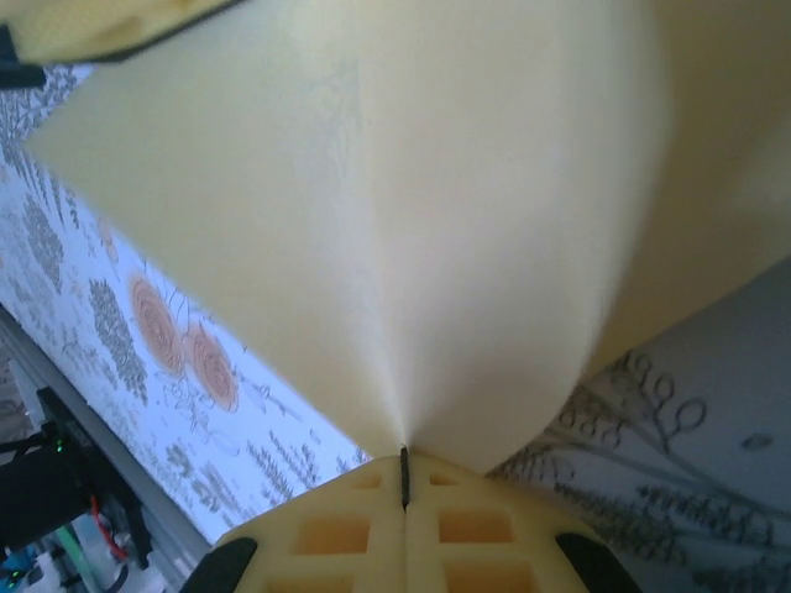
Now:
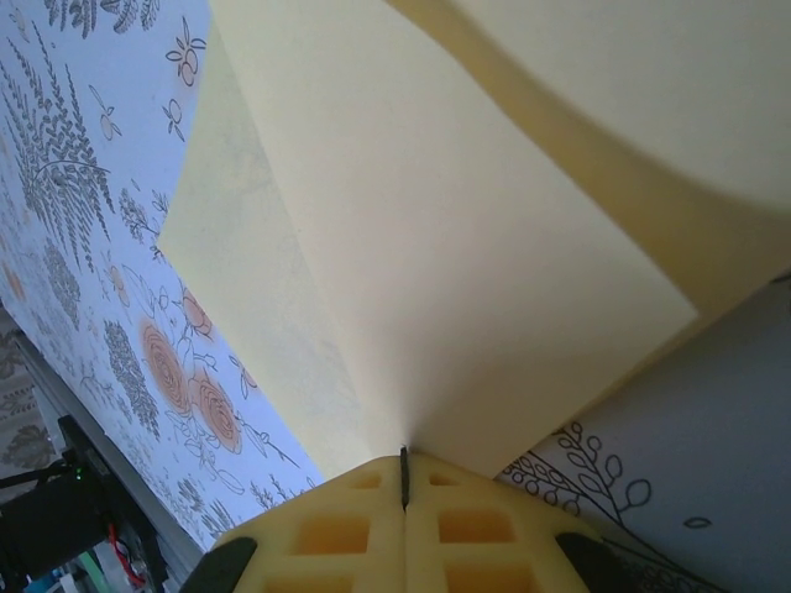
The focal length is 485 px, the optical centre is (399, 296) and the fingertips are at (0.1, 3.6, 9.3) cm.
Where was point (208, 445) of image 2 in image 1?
[201, 406]
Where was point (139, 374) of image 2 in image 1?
[126, 336]
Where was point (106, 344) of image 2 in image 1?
[91, 305]
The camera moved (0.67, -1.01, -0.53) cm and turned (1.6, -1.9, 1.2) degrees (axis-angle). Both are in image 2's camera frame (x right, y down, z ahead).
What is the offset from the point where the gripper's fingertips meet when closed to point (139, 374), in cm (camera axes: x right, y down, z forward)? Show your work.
Match in image 1: (126, 336)
Lens distortion: small
Corrected for the turn = (126, 336) rotated by (-1.6, 1.9, -1.2) degrees = (147, 354)
Disparity in y = 354 − 374 = -20 px
Pixels from centre = 354 − 296 = 58 px
Depth = (focal length × move down − pixels from centre × move ahead) ÷ disparity = (485 × (-1.01) − 58 × (-0.53)) ÷ (-20) = (-489.85 − (-30.74)) ÷ (-20) = -459.11 ÷ (-20) = 23.0 cm
Right of the camera ≈ -12.5 cm
Down from the camera ≈ 3.8 cm
From the fingertips = (right, down, depth) − fingertips = (-12.5, 3.8, 23.0) − (0.1, 3.6, 9.3) = (-12.6, 0.2, 13.7) cm
Between the fingers? no
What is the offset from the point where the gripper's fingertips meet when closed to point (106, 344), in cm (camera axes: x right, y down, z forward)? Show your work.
Match in image 1: (91, 305)
Lens distortion: small
Corrected for the turn = (91, 305) rotated by (-1.6, 1.9, -1.2) degrees = (113, 324)
Disparity in y = 324 − 344 = -20 px
Pixels from centre = 324 − 296 = 28 px
Depth = (focal length × move down − pixels from centre × move ahead) ÷ disparity = (485 × (-1.01) − 28 × (-0.53)) ÷ (-20) = (-489.85 − (-14.84)) ÷ (-20) = -475.01 ÷ (-20) = 23.8 cm
Right of the camera = (x − centre x) × depth ÷ focal length = (106 − 399) × 23.8 ÷ 485 = -14.4 cm
Down from the camera = (y − centre y) × depth ÷ focal length = (344 − 296) × 23.8 ÷ 485 = 2.4 cm
From the fingertips = (right, down, depth) − fingertips = (-14.4, 2.4, 23.8) − (0.1, 3.6, 9.3) = (-14.5, -1.2, 14.5) cm
Between the fingers? no
